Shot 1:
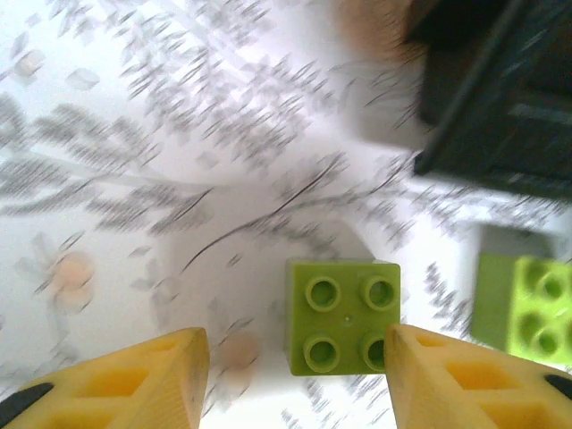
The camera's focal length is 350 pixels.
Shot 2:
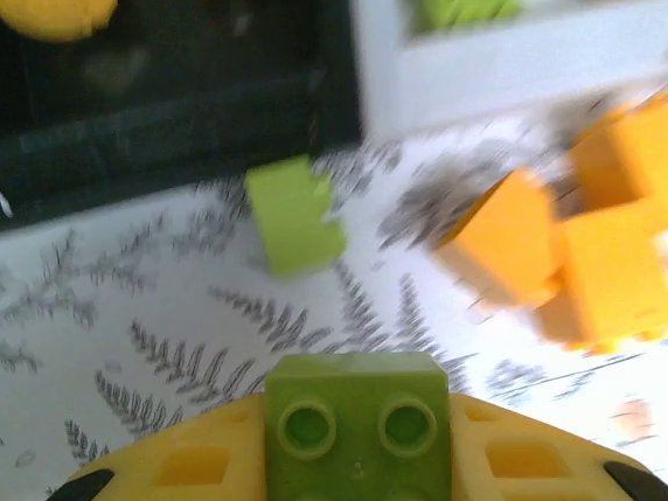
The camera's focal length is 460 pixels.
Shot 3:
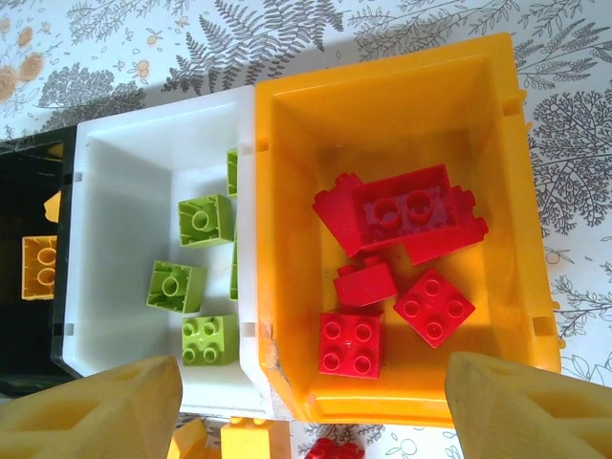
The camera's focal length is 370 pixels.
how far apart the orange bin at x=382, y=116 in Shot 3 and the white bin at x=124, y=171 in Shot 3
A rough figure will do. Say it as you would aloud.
One hundred seventy millimetres.
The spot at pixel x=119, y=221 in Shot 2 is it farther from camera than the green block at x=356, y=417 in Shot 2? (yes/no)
Yes.
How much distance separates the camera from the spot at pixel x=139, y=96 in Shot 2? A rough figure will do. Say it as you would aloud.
One hundred sixty-seven millimetres.
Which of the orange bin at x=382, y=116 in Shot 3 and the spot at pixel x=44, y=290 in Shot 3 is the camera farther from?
The spot at pixel x=44, y=290 in Shot 3.
